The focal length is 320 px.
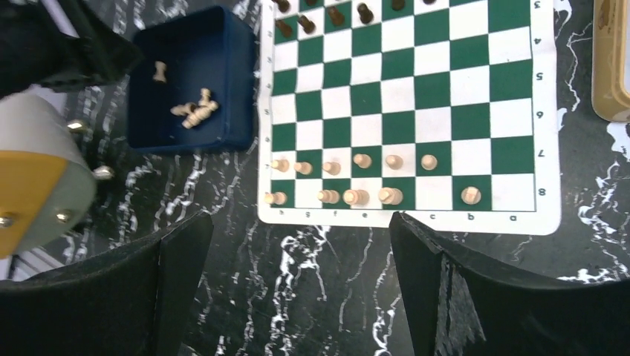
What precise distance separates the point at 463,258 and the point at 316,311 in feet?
1.107

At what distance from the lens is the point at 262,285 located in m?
0.427

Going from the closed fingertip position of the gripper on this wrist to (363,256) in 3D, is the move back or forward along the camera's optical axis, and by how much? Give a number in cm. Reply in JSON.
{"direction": "forward", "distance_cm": 22.3}

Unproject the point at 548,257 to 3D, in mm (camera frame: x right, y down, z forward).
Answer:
(219, 72, 299)

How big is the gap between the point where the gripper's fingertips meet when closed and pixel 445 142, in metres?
0.248

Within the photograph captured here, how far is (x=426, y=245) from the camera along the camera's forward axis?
0.338 feet

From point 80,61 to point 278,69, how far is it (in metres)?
0.220

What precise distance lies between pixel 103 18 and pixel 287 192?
522mm

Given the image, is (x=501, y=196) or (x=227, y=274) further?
(x=227, y=274)

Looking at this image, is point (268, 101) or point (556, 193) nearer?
point (556, 193)

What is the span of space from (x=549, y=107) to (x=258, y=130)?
33.0 cm

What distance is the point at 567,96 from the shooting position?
11.77 inches

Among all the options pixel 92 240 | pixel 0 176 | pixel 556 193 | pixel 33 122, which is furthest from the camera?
pixel 92 240

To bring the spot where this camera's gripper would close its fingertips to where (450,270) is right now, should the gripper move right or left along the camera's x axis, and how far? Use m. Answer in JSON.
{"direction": "right", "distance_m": 0.044}

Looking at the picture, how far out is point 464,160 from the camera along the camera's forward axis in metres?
0.332

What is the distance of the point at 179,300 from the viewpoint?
0.115m

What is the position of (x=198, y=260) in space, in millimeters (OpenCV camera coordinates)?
(-49, 34, 136)

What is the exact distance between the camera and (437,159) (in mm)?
344

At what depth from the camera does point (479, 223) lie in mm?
324

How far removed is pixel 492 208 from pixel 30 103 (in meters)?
0.669

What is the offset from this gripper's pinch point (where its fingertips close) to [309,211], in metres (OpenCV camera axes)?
(0.000, 0.020, 0.254)

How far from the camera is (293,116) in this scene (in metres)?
0.419

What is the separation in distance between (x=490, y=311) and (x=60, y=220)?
0.647 metres

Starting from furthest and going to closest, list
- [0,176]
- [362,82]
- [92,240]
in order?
1. [92,240]
2. [0,176]
3. [362,82]

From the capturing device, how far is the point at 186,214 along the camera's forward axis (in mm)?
490

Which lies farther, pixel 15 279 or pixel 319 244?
pixel 15 279

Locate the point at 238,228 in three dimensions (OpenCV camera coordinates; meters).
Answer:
(-0.108, 0.065, 0.449)
